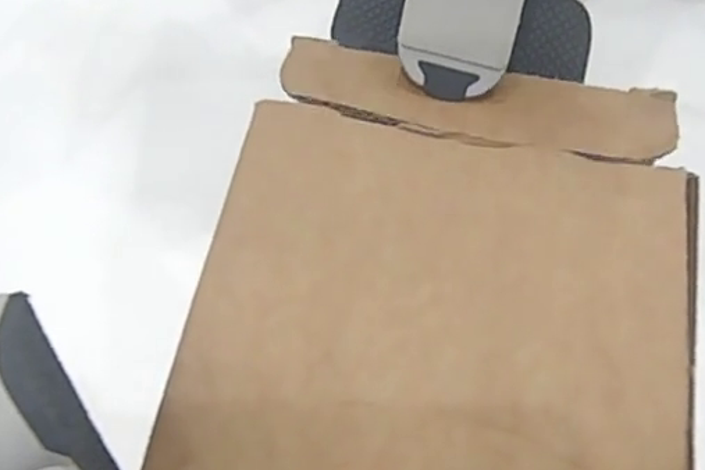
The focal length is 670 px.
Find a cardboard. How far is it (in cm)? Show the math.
Pixel: (433, 371)
Edges: (195, 295), (691, 369)
Apparent size = √((691 - 195)² + (369 - 295)²) = 501 px
Actual size ≈ 8.6 cm
Depth = focal length × actual size / apparent size = 670 × 8.6 / 501 = 11.5 cm
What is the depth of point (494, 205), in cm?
12.5
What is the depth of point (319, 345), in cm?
11.2
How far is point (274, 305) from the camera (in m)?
0.12
